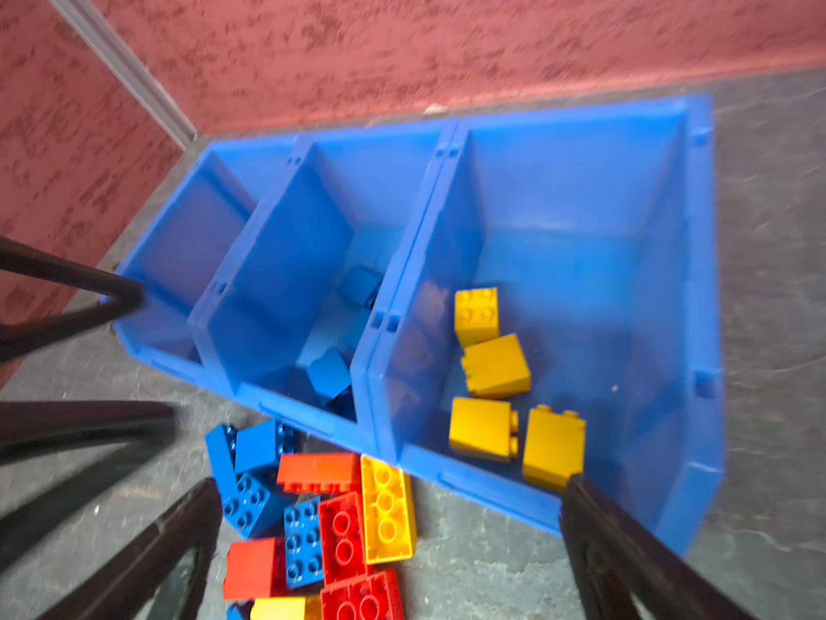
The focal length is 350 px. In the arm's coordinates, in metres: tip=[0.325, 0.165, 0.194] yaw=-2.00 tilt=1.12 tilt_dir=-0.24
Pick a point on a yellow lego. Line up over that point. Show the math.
Yellow lego: pixel (386, 489)
Where the gripper would land: (481, 542)
Offset right in the picture ≈ -0.060 m
Offset up in the picture ≈ 0.030 m
Picture right, in the arm's axes = (cos(yaw), sin(yaw)) = (cos(-2.00), sin(-2.00)) = (-0.416, -0.909)
Picture up, in the arm's axes = (-sin(yaw), cos(yaw)) = (0.909, -0.416)
Move = offset right × picture right + offset up × picture up = -0.060 × (-0.416, -0.909) + 0.030 × (0.909, -0.416) = (0.052, 0.042) m
Goal = tip + move = (0.325, 0.165) + (0.052, 0.042) = (0.377, 0.207) m
Length of the move = √(0.052² + 0.042²) = 0.067 m
Already lined up (within 0.02 m)? 0.067 ≥ 0.02, so no
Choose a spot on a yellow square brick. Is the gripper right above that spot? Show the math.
Yellow square brick: pixel (476, 304)
Where the gripper would land: (481, 542)
Offset right in the picture ≈ 0.024 m
Offset up in the picture ≈ 0.142 m
Picture right, in the arm's axes = (cos(yaw), sin(yaw)) = (cos(-2.00), sin(-2.00)) = (-0.416, -0.909)
Picture up, in the arm's axes = (-sin(yaw), cos(yaw)) = (0.909, -0.416)
Move = offset right × picture right + offset up × picture up = 0.024 × (-0.416, -0.909) + 0.142 × (0.909, -0.416) = (0.119, -0.081) m
Goal = tip + move = (0.325, 0.165) + (0.119, -0.081) = (0.444, 0.084) m
Length of the move = √(0.119² + (-0.081)²) = 0.144 m
Lined up (within 0.02 m)? 0.144 ≥ 0.02, so no
